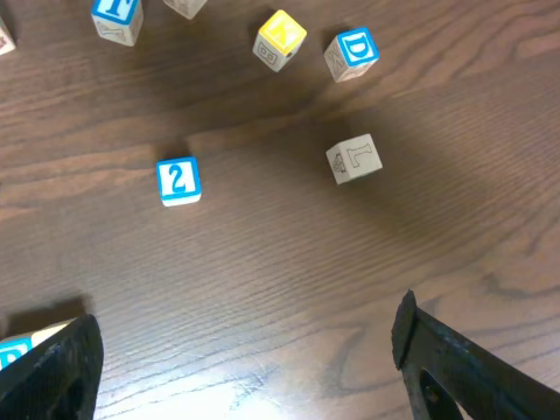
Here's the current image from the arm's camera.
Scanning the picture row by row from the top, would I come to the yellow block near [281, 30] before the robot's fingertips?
Yes.
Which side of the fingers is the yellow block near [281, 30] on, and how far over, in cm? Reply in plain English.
The off-center distance of the yellow block near [281, 30] from the gripper centerline is 3.0 cm right.
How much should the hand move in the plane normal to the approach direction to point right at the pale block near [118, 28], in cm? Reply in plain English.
To center the pale block near [118, 28] on the tool axis, the gripper moves 9.9 cm left and 7.7 cm up.
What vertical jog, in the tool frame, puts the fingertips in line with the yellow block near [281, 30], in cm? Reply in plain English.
The TCP, moving up or down in the end effector's frame to center on the yellow block near [281, 30], needs to go 7.5 cm up.
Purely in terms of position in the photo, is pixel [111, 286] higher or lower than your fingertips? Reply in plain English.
Pixel [111, 286] is higher in the photo.
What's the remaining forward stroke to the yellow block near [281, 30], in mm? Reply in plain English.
The fingertips would come level with the yellow block near [281, 30] after a forward move of 266 mm.
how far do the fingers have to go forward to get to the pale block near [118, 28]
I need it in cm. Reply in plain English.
Only counting the approach direction, the pale block near [118, 28] is forward of the fingertip plane by 25.3 cm.
